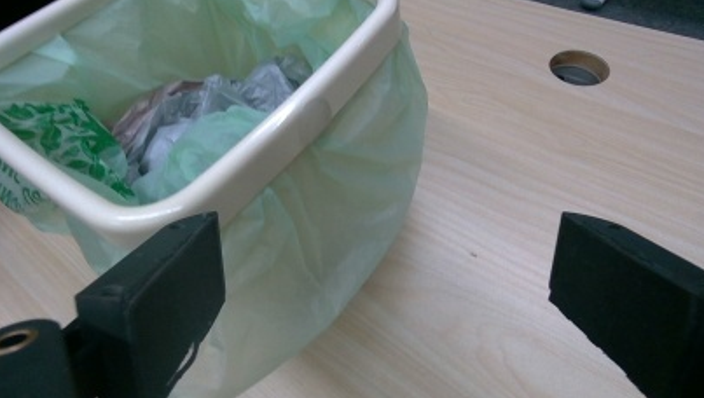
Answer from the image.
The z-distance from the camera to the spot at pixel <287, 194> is 14 centimetres.
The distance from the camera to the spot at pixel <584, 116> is 31 centimetres.
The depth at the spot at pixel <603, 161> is 28 centimetres.
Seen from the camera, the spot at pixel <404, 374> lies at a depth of 22 centimetres.
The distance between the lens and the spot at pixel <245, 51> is 24 centimetres.
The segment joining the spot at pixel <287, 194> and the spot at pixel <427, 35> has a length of 31 centimetres.
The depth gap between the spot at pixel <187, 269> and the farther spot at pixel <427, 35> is 31 centimetres.
